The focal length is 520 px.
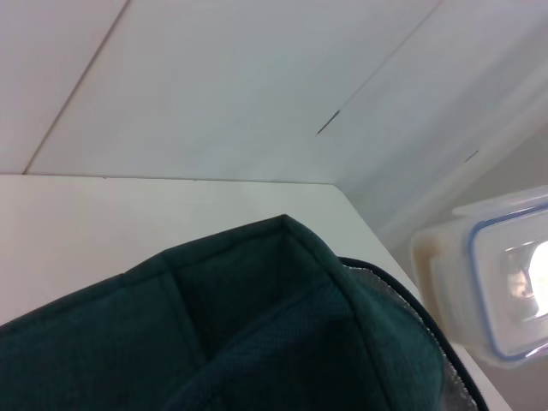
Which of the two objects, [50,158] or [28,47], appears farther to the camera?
[50,158]

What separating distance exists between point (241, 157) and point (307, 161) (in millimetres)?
159

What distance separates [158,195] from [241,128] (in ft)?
0.405

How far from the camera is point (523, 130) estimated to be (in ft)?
4.745

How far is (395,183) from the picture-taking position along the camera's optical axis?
3.841 ft

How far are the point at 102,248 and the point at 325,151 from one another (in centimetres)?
42.9

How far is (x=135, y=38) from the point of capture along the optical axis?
40.9 cm

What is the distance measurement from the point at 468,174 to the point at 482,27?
83.1 centimetres

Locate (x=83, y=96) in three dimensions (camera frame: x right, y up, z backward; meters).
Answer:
(-0.151, 0.092, -0.431)

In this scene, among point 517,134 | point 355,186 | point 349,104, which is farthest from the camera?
point 517,134

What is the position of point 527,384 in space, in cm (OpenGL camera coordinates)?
(75.7, -51.6, -154.2)

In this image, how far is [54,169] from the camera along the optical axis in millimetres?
485

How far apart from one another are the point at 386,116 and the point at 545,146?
3.149ft

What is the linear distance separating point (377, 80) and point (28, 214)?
46.7 cm

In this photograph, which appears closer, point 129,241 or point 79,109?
point 79,109

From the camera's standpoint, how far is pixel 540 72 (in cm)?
108.1

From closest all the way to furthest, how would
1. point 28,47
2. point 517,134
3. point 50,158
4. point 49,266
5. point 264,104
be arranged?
point 28,47 → point 49,266 → point 50,158 → point 264,104 → point 517,134

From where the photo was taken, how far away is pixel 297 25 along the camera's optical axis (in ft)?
1.662

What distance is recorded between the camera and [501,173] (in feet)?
5.288

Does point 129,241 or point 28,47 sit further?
point 129,241

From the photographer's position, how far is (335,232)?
81.3 cm

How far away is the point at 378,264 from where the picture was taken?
84.2 cm

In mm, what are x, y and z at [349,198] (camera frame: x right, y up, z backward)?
(167, 20, -1067)
